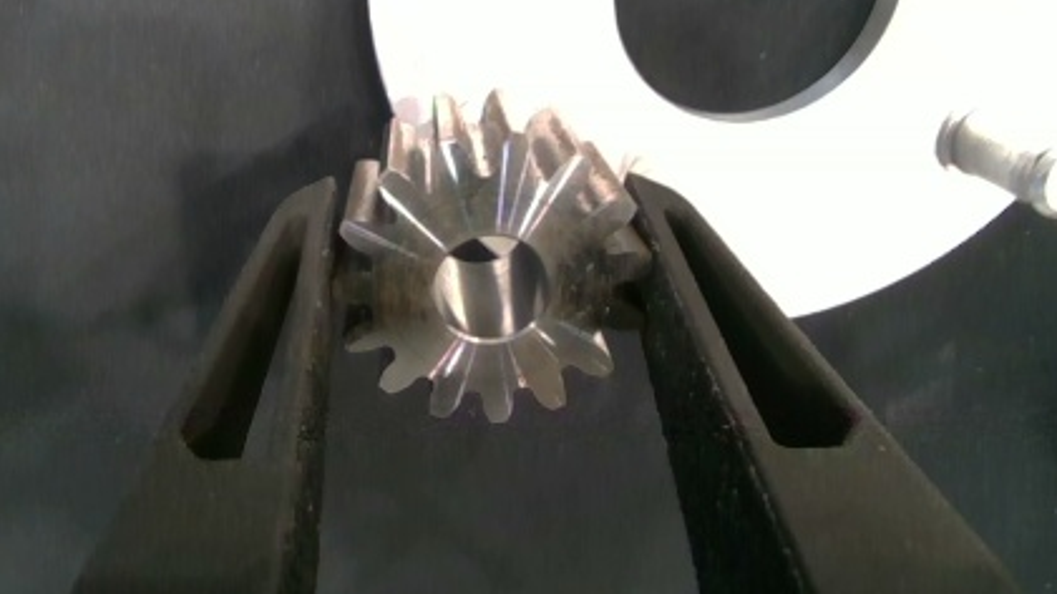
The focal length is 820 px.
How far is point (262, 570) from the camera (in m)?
0.066
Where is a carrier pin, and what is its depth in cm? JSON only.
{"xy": [1028, 162], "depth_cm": 13.3}
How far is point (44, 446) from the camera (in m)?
0.198
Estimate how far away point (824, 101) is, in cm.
15.1
